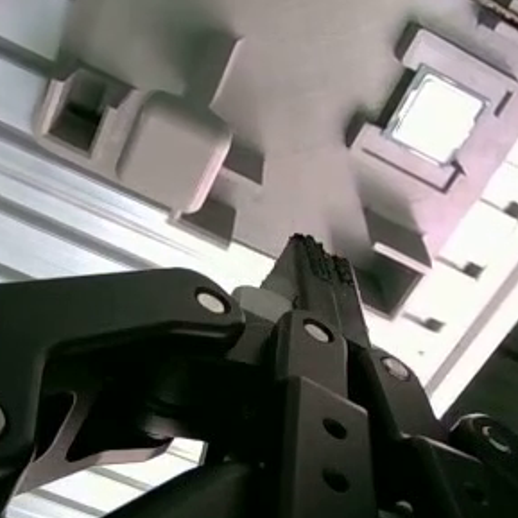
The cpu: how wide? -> 3.6 cm.
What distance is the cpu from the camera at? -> 33.0 cm.
